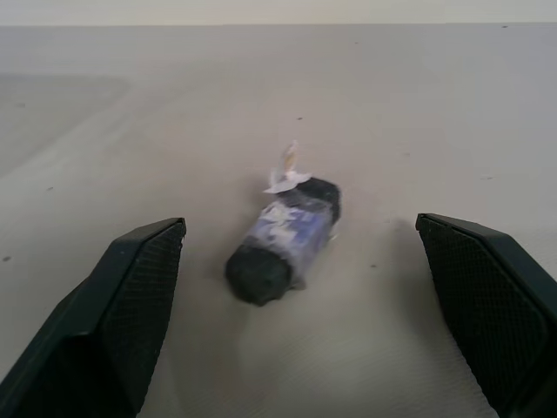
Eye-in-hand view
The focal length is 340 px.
> What is the distance between the camera and point 338,396?
0.075 m
> Checking: how far is point 450,388 from my camera right now?
0.076 m
> How far does the camera sit from point 246,237?
0.094 m
> I want to know how far point 236,331 is from the camera.
0.086 m
> Let me check the distance from point 246,237 to point 257,234.
0.004 m
> Depth to point 218,403, please.
0.075 m
> Kindly provide the distance between point 338,298 and point 450,388.
0.032 m
> Point 257,234 — depth?
0.092 m
